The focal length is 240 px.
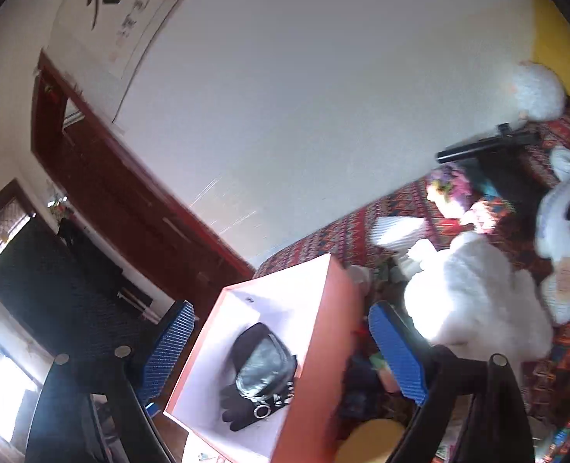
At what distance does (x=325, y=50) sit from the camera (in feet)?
1.483

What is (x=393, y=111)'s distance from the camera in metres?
0.509

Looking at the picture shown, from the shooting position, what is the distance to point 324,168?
26.32 inches

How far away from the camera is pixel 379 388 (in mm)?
226

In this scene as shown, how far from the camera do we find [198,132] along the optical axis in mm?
673

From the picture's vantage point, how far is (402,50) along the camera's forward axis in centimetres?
39.9

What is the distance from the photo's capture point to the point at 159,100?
0.615 meters

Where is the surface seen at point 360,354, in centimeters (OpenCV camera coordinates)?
(10.4, 16.7, 28.6)

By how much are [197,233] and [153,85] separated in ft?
2.052

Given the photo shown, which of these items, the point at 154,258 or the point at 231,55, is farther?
the point at 154,258

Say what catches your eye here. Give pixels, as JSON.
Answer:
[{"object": "white plush toy", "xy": [472, 295]}, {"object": "black glove", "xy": [243, 407]}]

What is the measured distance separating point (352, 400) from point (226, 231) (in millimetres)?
798

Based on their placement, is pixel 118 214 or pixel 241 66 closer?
pixel 241 66

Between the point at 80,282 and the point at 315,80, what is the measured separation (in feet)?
7.522

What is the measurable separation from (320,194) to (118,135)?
818mm

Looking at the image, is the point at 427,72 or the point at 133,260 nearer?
the point at 427,72

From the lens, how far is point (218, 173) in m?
0.763

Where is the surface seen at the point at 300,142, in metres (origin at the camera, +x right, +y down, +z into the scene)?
(0.045, -0.248, 0.633)
